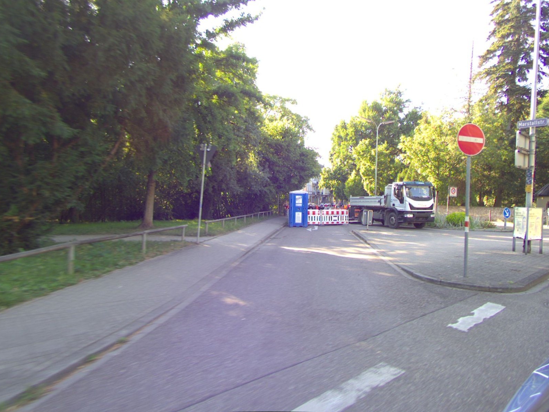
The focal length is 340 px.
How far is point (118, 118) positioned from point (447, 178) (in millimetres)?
31160

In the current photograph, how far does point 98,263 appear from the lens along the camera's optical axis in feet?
21.7

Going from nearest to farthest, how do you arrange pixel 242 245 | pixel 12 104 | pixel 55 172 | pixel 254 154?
pixel 12 104, pixel 55 172, pixel 242 245, pixel 254 154

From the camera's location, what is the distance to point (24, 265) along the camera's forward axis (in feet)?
18.5

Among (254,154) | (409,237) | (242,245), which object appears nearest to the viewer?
(242,245)

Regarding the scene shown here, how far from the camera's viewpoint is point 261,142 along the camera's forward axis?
2851 cm

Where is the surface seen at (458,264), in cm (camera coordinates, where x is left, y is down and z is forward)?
(-406, 124, 754)

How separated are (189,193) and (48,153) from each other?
62.5 ft

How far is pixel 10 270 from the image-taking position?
5.79 meters

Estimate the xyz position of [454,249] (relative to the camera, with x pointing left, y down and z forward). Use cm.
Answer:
(-535, 124, 1018)

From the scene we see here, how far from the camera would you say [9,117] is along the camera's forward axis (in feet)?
21.7

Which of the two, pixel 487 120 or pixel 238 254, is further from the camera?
pixel 487 120

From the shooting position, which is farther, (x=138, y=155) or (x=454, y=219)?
(x=454, y=219)

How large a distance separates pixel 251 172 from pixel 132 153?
13419mm

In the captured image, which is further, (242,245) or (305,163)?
(305,163)

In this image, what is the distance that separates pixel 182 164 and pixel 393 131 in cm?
4361

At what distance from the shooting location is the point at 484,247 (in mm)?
10414

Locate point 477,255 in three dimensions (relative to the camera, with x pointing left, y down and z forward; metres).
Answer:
(-5.19, 1.22, 8.78)

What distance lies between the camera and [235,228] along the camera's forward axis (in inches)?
652

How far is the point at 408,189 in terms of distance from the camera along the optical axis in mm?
22140

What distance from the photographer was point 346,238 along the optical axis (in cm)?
1409

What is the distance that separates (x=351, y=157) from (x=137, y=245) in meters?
61.7

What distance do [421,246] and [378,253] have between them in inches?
81.4
